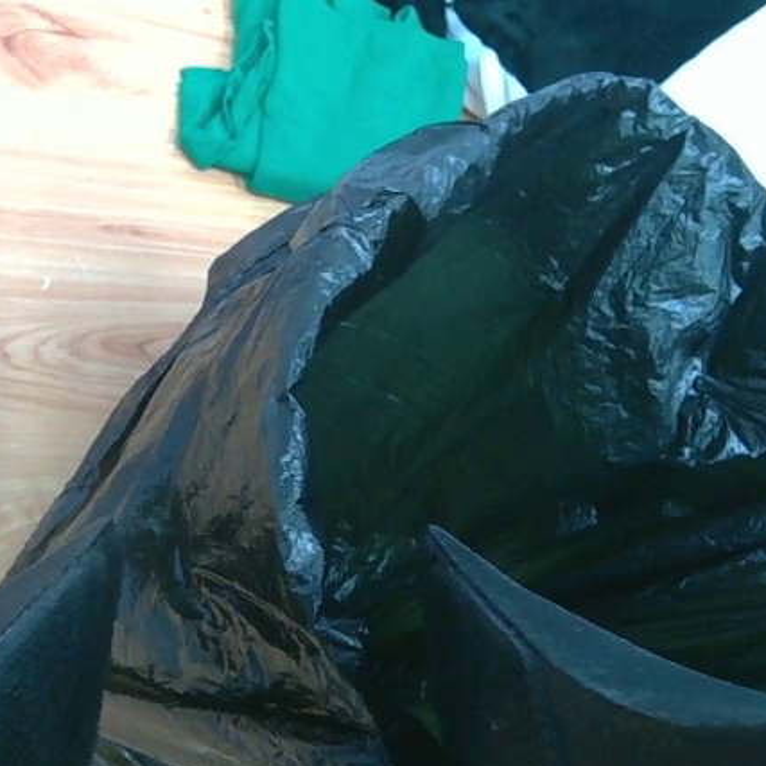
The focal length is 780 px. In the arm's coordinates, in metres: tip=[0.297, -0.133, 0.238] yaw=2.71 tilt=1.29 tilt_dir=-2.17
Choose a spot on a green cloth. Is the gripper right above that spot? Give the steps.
Green cloth: pixel (341, 79)
Going straight down, the gripper lands at: (3, 643)
Error right in the picture ≈ 0.145 m
Error up in the picture ≈ 0.351 m
Picture right, in the arm's axes = (cos(yaw), sin(yaw)) = (cos(2.71), sin(2.71)) = (-0.908, 0.418)
Picture up, in the arm's axes = (-sin(yaw), cos(yaw)) = (-0.418, -0.908)
Move = error right × picture right + error up × picture up = 0.145 × (-0.908, 0.418) + 0.351 × (-0.418, -0.908) = (-0.278, -0.258) m
New position = tip + move = (0.297, -0.133) + (-0.278, -0.258) = (0.019, -0.391) m
Length of the move = √((-0.278)² + (-0.258)²) = 0.379 m
Lined up (within 0.02 m)? 0.379 ≥ 0.02, so no
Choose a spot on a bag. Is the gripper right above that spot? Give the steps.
Bag: pixel (521, 350)
Going straight down, the gripper lands at: (3, 643)
Error right in the picture ≈ 0.116 m
Error up in the picture ≈ 0.088 m
Picture right, in the arm's axes = (cos(yaw), sin(yaw)) = (cos(2.71), sin(2.71)) = (-0.908, 0.418)
Picture up, in the arm's axes = (-sin(yaw), cos(yaw)) = (-0.418, -0.908)
Move = error right × picture right + error up × picture up = 0.116 × (-0.908, 0.418) + 0.088 × (-0.418, -0.908) = (-0.142, -0.031) m
New position = tip + move = (0.297, -0.133) + (-0.142, -0.031) = (0.155, -0.164) m
Length of the move = √((-0.142)² + (-0.031)²) = 0.145 m
Lined up (within 0.02 m)? 0.145 ≥ 0.02, so no
